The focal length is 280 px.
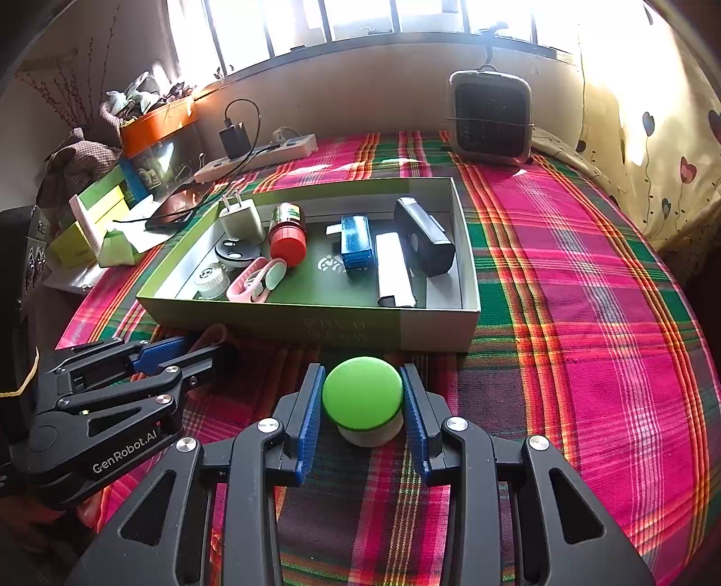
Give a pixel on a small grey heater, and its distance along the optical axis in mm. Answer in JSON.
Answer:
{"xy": [488, 120], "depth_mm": 270}

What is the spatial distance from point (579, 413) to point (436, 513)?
0.089 meters

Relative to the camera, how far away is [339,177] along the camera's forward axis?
33.0cm

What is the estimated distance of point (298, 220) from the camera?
211 millimetres

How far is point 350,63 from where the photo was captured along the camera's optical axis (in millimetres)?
402

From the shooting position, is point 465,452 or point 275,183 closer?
point 465,452

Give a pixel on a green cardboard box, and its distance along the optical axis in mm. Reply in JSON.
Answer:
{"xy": [432, 325], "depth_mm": 128}

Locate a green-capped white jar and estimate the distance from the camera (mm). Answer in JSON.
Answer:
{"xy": [362, 397], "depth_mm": 105}

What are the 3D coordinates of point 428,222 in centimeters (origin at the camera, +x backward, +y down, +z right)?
(-18.1, -5.5, 4.8)

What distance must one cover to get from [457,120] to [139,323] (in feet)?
1.433

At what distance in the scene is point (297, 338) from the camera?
0.159 metres

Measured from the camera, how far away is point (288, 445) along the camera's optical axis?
0.072 metres

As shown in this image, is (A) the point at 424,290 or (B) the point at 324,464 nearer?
(B) the point at 324,464

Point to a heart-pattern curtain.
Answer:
(653, 149)

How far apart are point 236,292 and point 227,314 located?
0.034 m

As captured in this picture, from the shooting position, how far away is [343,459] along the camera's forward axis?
4.52 inches

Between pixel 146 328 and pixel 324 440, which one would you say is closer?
pixel 324 440

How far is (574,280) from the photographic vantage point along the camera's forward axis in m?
0.160

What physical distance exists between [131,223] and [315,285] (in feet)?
1.050

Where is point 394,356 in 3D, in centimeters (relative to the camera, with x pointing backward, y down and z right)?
(-14.8, 2.9, 2.0)

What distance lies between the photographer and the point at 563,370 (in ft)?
0.395
